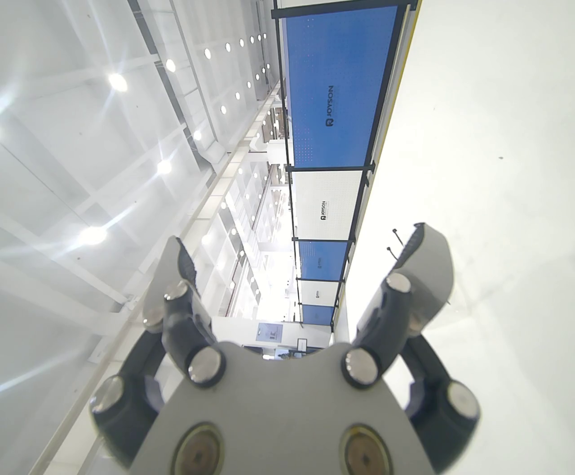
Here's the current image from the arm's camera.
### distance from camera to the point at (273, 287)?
5.91 m

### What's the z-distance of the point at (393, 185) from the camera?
0.40 m

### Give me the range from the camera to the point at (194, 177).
4.11 m

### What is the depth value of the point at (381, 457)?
0.04 m

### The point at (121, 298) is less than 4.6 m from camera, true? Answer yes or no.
yes

